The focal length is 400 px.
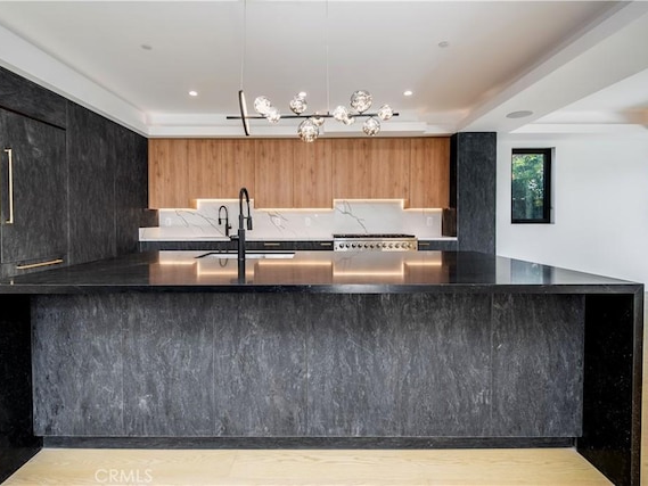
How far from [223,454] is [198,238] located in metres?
3.84

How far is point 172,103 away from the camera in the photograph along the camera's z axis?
4889mm

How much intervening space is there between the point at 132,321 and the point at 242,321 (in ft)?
1.78

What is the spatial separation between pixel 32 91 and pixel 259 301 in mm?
3018

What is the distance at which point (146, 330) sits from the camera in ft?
6.47

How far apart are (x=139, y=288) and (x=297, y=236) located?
4436 mm

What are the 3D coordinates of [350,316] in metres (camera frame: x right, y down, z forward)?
(0.13, 0.37, 2.02)

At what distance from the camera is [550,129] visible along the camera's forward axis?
18.1 ft

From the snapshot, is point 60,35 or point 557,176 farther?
point 557,176

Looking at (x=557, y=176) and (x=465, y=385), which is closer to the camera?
(x=465, y=385)

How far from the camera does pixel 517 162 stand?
635 centimetres

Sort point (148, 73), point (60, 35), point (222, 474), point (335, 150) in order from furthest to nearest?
point (335, 150)
point (148, 73)
point (60, 35)
point (222, 474)

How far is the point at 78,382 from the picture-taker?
196 centimetres

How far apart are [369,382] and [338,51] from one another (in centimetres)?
274

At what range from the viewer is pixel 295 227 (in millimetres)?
6032

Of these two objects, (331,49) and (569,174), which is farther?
(569,174)

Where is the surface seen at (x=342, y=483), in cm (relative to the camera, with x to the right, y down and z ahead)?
(8, 109, 182)

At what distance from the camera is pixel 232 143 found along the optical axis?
18.3ft

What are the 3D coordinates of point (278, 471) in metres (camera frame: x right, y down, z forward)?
(-0.22, 1.08, 1.89)

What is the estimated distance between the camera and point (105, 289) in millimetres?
1563

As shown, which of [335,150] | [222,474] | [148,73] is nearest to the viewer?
[222,474]

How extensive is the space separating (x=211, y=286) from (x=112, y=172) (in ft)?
12.5

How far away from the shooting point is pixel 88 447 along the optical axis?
2023 mm
